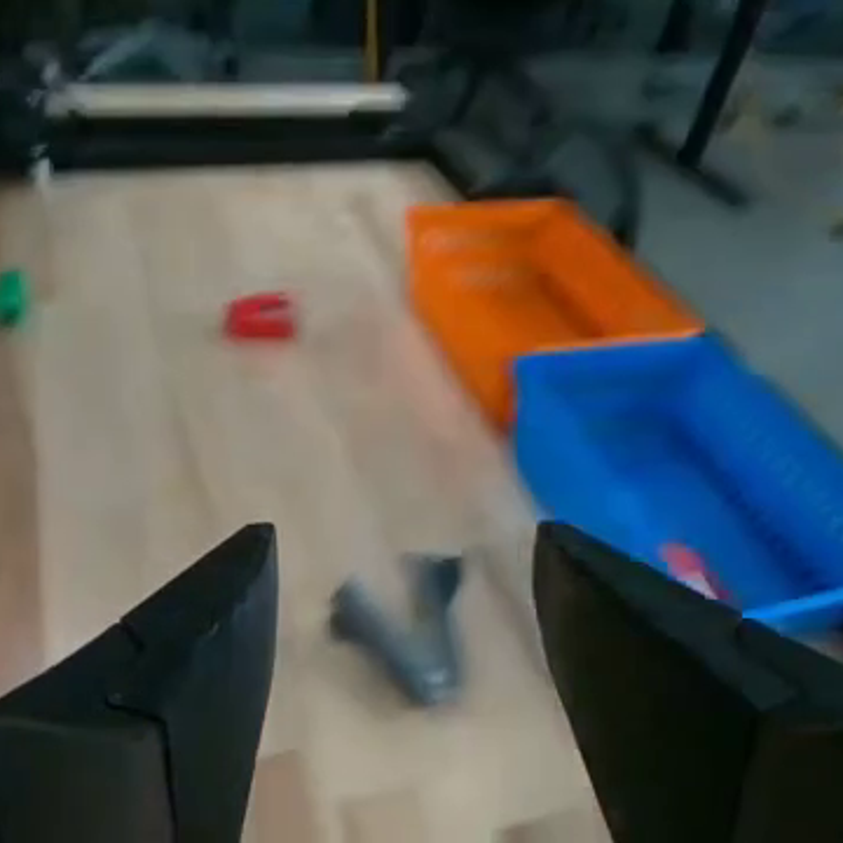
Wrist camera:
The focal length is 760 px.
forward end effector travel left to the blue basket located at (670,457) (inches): 10
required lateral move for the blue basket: right
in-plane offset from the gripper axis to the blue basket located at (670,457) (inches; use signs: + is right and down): 6, 4
